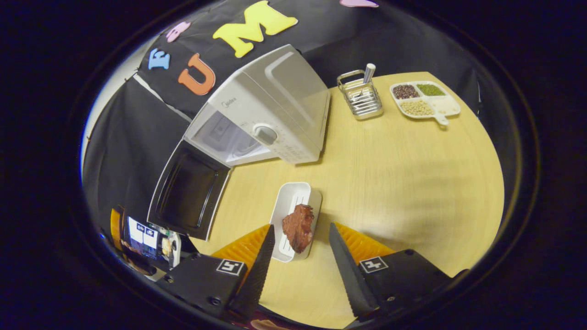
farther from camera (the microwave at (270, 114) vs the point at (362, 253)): the microwave at (270, 114)
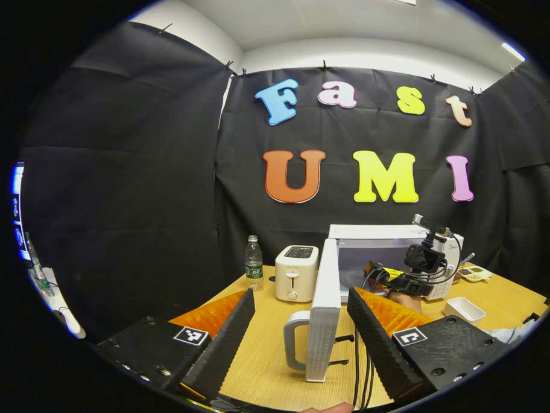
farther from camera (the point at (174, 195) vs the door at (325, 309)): the point at (174, 195)
